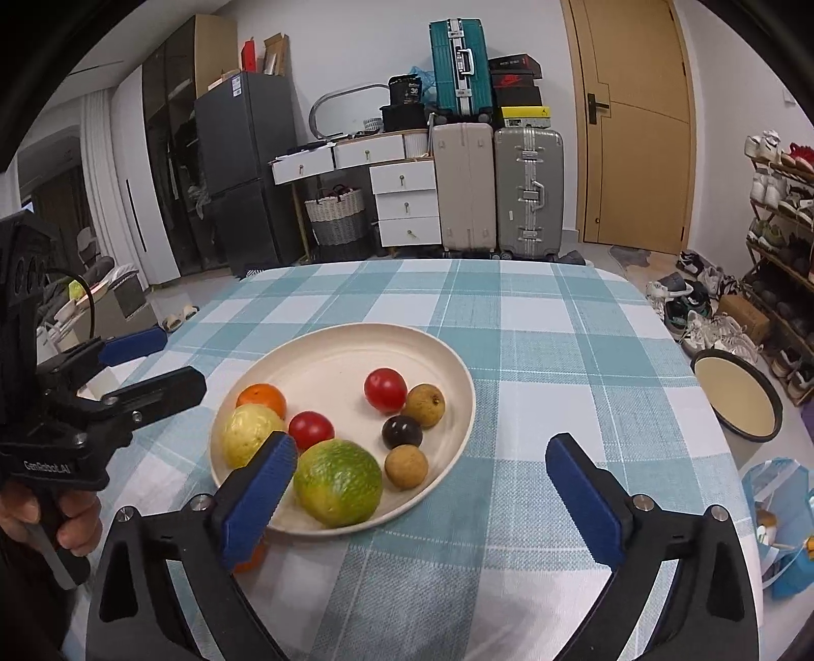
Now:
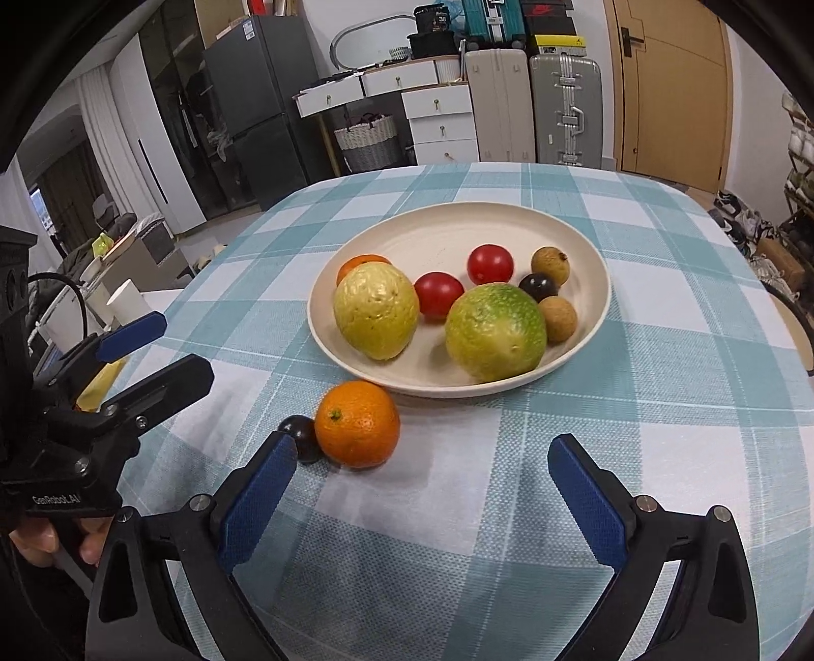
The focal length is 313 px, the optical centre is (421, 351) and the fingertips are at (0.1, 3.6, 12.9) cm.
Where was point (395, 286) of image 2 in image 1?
[261, 432]
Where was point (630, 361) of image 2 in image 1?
[489, 504]
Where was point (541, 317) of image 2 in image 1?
[375, 475]
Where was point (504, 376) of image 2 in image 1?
[335, 526]
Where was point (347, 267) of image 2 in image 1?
[241, 397]
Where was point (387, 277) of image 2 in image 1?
[254, 424]
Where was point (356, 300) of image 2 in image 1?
[229, 443]
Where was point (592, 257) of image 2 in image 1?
[468, 393]
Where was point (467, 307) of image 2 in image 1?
[302, 467]
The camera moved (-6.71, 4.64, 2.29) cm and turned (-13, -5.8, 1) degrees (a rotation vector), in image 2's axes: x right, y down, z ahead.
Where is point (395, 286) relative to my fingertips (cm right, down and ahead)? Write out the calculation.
Match in image 1: (261, 432)
Lens distortion: too large to triangulate
Estimated depth ≈ 16.5 cm
Right of the camera = (x - centre x) × depth / focal length = (395 - 421) × 16.5 / 313 = -1.4 cm
Down from the camera = (y - centre y) × depth / focal length = (286 - 351) × 16.5 / 313 = -3.4 cm
Offset = (right, down, depth) - fingertips = (-1.4, -3.4, 16.5) - (0.1, 3.6, 12.9) = (-1.5, -7.0, 3.6) cm
Would closing now pinch that exact spot? no
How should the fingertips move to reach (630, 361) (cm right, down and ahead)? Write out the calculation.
Match in image 1: (489, 504)
Lens distortion: too large to triangulate
Estimated depth ≈ 16.1 cm
Right of the camera ≈ 12.8 cm
Down from the camera ≈ 0.6 cm
Offset = (right, down, depth) - fingertips = (12.8, 0.6, 16.1) - (0.1, 3.6, 12.9) = (12.7, -3.0, 3.2) cm
Would closing now pinch that exact spot? no
